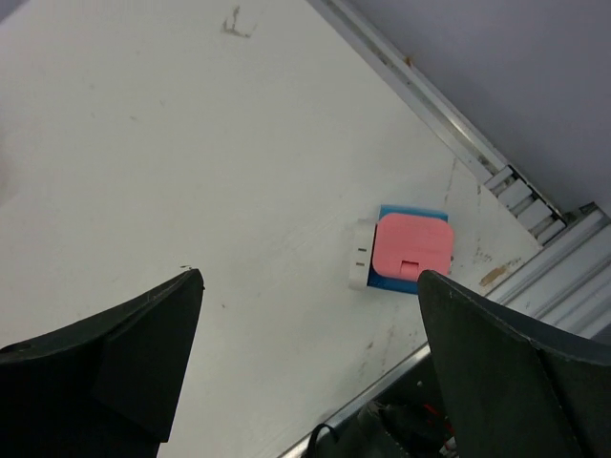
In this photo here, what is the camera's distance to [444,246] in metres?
0.313

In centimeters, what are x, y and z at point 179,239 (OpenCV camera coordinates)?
(-15.7, 0.6, 44.0)

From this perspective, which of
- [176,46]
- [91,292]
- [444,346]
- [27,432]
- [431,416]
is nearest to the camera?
[27,432]

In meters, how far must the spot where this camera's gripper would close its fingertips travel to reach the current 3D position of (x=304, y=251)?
0.266

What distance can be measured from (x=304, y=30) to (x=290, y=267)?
28.8 centimetres

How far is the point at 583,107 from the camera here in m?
0.305

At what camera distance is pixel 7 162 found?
492 millimetres

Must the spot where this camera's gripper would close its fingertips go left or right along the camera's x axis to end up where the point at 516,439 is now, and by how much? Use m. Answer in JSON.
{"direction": "right", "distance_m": 0.045}

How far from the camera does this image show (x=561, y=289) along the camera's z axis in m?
0.369

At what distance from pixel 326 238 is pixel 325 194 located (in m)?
0.050

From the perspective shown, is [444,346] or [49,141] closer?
[444,346]

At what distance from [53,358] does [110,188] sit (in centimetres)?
45.4

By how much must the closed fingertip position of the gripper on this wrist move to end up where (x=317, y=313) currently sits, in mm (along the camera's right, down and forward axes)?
(6, 66, 254)

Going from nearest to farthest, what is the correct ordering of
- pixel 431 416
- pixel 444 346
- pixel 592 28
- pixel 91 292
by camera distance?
1. pixel 444 346
2. pixel 592 28
3. pixel 431 416
4. pixel 91 292

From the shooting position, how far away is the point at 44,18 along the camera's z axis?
1.694 ft

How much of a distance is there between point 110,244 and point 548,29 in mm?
488

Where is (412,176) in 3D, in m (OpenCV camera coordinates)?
(0.108, -0.063, 0.409)

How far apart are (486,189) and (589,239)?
0.110 m

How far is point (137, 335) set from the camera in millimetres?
96

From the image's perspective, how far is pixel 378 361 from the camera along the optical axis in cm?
38.7

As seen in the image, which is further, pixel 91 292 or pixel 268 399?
pixel 91 292

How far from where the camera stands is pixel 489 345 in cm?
9.1

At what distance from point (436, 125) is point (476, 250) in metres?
0.144

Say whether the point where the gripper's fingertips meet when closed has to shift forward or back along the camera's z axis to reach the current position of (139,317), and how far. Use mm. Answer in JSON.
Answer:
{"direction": "back", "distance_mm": 53}

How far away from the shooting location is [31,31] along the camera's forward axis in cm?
51.7

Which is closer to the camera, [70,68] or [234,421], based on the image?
[234,421]

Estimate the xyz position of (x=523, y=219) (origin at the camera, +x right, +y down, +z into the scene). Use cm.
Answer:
(22.6, -1.6, 40.0)
